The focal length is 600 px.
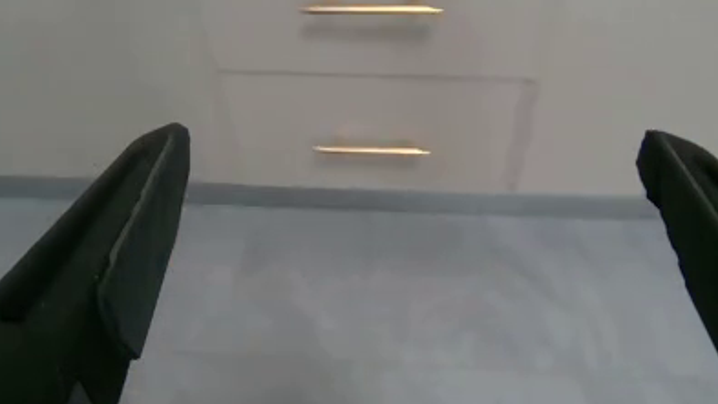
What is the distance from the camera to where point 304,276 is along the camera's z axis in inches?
37.31

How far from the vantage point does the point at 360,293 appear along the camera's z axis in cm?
92.2

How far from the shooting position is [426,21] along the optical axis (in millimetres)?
682

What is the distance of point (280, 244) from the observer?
3.246 feet

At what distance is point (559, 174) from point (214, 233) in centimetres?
56.0

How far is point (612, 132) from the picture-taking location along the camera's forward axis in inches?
31.47

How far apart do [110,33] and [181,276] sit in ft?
1.327

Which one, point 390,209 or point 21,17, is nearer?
point 21,17

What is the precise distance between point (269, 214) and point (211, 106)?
0.854 feet

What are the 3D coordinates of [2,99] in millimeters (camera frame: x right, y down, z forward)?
(-502, -145, 844)

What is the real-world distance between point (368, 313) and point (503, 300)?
0.662ft

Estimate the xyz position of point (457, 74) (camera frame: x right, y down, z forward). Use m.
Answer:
(0.123, -0.160, 0.737)

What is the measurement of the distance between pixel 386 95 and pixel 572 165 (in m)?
0.297

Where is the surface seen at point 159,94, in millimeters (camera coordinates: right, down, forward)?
(-268, -146, 804)

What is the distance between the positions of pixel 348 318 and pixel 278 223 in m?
0.212

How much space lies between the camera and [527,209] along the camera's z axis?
97.5cm

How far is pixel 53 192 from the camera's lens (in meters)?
1.102

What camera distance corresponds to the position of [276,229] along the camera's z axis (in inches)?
39.62

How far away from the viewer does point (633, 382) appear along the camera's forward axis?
0.820 meters
